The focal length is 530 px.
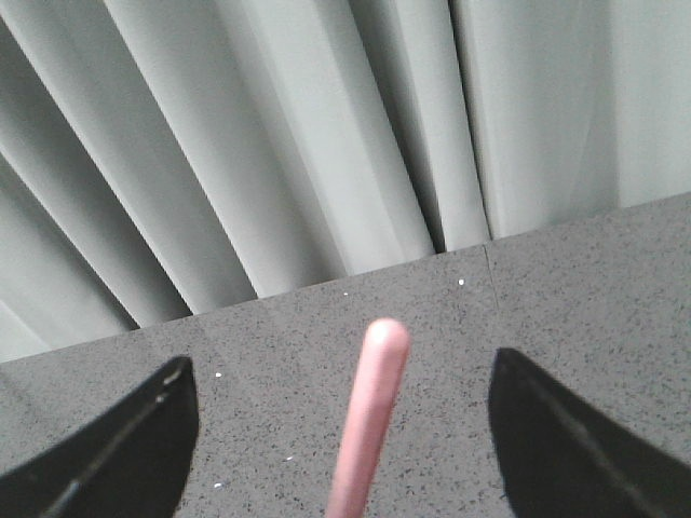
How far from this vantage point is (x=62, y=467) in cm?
7.2

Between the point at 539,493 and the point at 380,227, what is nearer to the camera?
the point at 539,493

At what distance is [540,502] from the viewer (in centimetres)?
9.2

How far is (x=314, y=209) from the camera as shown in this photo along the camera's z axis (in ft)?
1.69

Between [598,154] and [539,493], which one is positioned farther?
[598,154]

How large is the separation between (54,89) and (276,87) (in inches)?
7.40

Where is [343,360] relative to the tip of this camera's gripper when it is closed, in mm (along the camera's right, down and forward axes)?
(-2, 58, 302)

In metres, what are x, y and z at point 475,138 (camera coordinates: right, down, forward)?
(0.111, -0.089, 0.443)

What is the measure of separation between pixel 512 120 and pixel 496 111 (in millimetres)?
16

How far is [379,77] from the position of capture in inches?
17.40

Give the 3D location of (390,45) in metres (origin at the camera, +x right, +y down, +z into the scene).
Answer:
(0.038, -0.157, 0.419)

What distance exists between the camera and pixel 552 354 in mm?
349

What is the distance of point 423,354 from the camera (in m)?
0.39

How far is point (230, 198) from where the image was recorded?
1.610 ft

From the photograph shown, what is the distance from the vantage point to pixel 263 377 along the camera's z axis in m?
0.44

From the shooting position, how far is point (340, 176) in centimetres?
47.1

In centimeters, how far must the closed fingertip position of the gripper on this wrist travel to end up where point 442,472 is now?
22.2

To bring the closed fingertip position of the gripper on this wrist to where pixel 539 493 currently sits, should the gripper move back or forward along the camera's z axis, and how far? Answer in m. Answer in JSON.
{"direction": "back", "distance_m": 0.024}

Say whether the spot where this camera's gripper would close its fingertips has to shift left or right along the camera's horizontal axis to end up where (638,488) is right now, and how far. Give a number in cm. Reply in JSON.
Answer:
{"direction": "right", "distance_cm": 3.3}

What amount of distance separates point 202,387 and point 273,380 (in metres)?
0.07

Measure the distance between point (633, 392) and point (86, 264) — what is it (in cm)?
52.0

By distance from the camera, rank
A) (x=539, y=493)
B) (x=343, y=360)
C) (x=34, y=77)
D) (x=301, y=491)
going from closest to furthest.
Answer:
(x=539, y=493)
(x=301, y=491)
(x=343, y=360)
(x=34, y=77)

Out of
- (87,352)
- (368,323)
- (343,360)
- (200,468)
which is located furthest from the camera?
(87,352)

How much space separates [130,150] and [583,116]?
400 mm

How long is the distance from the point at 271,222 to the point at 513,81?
248 mm

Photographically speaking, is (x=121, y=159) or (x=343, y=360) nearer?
(x=343, y=360)

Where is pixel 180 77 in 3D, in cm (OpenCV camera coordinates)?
(-13.1, -13.8, 43.5)
